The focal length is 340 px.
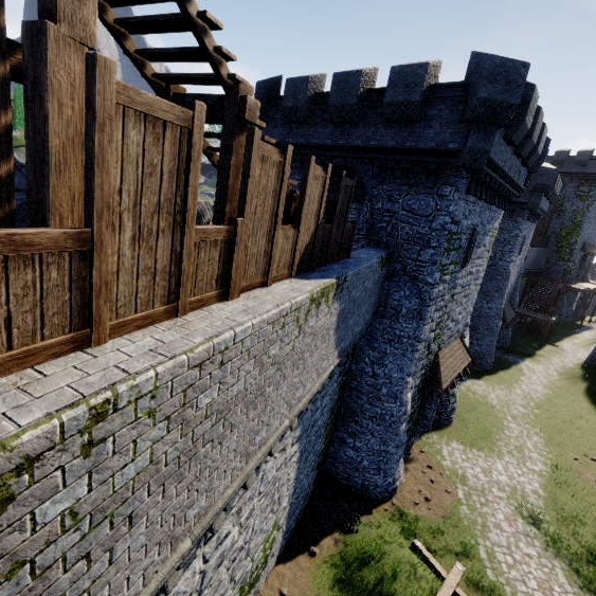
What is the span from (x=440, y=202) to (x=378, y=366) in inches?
267

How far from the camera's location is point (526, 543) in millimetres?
14656

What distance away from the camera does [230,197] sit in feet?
16.9

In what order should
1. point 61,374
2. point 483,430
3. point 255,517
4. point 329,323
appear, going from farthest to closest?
point 483,430 > point 255,517 > point 329,323 > point 61,374

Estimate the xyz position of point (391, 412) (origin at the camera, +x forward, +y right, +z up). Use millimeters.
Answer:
(14246, 3771, -4625)

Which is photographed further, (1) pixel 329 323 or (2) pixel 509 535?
(2) pixel 509 535

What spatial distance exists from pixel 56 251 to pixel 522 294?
2109 inches

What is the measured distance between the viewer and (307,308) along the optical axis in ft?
19.1

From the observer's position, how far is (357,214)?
22932 millimetres

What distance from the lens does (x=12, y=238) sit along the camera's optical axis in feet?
6.76

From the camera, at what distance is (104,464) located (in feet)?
8.12

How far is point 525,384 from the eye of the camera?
96.7 feet

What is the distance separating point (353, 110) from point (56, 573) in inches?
583

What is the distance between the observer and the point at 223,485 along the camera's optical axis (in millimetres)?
4576

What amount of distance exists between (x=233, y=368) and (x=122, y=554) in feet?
6.11

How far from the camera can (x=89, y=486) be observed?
2403mm

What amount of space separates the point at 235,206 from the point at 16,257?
351 centimetres

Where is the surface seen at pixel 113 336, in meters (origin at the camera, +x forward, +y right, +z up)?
(3.01, -1.67, -0.34)

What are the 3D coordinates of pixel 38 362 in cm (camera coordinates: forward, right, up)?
(245, -193, -47)

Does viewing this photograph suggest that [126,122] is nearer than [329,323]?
Yes

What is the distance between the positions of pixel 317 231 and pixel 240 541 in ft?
22.4

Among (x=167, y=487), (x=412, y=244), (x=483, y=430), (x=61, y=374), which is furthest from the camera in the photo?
(x=483, y=430)

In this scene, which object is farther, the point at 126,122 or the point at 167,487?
the point at 167,487
